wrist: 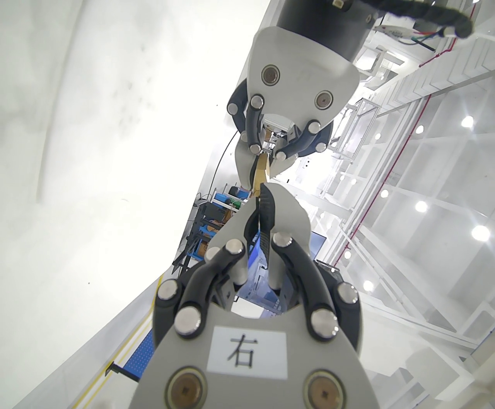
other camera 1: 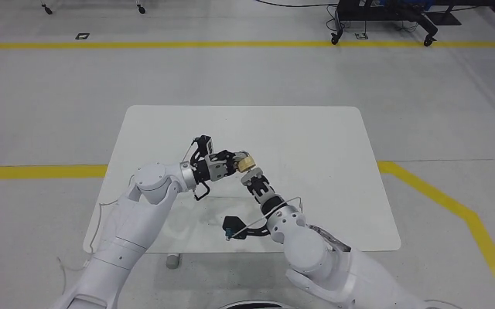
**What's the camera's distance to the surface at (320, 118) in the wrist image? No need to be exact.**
Somewhere near 0.13 m.

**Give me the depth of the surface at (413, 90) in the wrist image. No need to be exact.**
About 4.54 m from the camera.

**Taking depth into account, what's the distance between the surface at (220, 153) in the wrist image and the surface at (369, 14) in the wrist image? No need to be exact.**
Best guess: 2.80 m.

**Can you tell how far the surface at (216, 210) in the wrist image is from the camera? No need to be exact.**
That's 2.52 m.

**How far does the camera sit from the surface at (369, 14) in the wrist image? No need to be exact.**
Its depth is about 0.09 m.

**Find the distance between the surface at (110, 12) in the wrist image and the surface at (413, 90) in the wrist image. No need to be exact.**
Close to 6.65 m.

